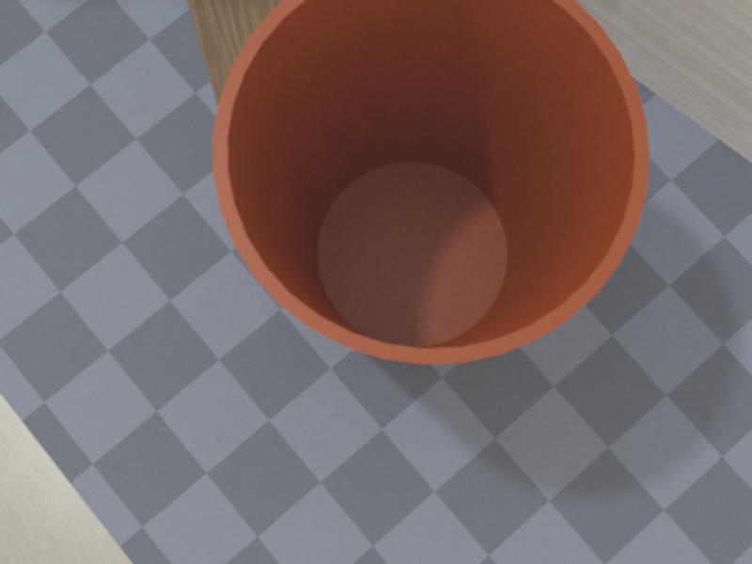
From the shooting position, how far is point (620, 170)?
0.681 feet

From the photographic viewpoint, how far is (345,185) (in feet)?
0.965

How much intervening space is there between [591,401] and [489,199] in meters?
0.065

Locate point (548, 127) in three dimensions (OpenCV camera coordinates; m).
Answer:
(0.041, -0.037, 0.241)

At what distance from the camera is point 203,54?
0.308 meters

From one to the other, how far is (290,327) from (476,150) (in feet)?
0.240

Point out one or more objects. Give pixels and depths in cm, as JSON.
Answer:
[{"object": "cup", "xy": [430, 169], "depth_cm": 29.7}]

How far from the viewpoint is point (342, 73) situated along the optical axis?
9.48 inches

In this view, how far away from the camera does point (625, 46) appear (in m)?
0.296

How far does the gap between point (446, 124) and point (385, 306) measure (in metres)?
0.055

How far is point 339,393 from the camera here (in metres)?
0.288

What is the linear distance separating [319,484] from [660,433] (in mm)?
98

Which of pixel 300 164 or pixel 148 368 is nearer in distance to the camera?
pixel 300 164

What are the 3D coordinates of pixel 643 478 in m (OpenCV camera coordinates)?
(0.075, 0.055, 0.283)

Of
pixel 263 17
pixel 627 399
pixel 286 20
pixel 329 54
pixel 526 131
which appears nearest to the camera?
pixel 286 20

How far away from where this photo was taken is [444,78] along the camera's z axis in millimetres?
252

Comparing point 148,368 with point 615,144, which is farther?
point 148,368

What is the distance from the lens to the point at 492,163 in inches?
10.95
